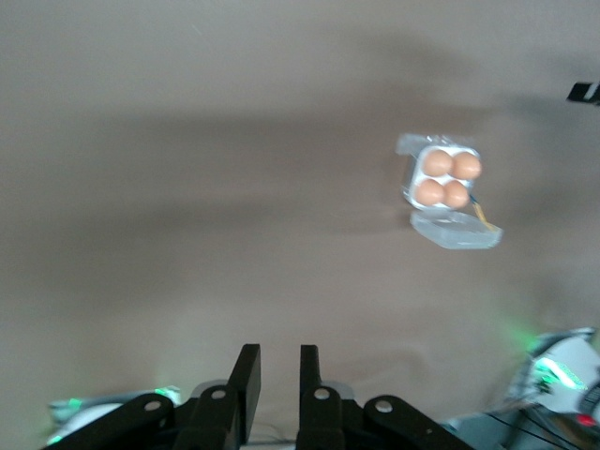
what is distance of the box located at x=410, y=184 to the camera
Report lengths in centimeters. That's 55.4 cm.
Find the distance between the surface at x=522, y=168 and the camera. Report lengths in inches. 24.6 in.
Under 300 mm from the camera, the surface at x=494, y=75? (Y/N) N
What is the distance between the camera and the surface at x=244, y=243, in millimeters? That's 552 mm.
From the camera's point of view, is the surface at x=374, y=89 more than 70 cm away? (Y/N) N
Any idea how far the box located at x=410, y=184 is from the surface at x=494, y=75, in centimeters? Roughly 20.0 cm.
